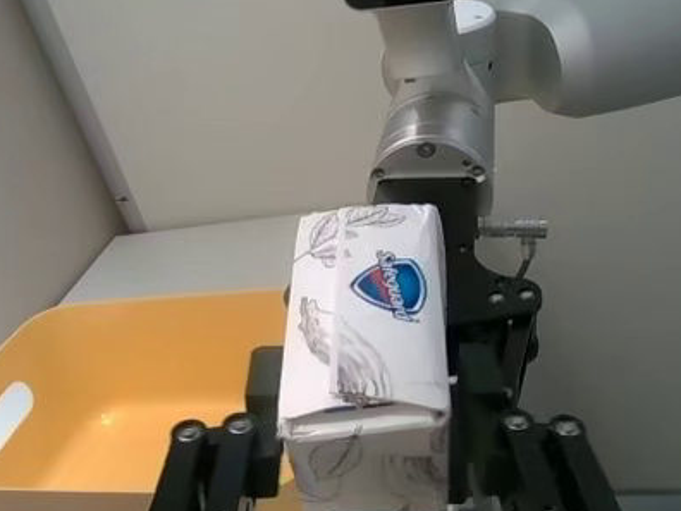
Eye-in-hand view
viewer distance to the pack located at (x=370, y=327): 16.1 cm.
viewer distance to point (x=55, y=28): 79.3 cm.
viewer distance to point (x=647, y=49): 34.9 cm.
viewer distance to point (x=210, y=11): 75.2 cm.
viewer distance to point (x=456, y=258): 24.3 cm.
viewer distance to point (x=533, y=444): 14.5 cm.
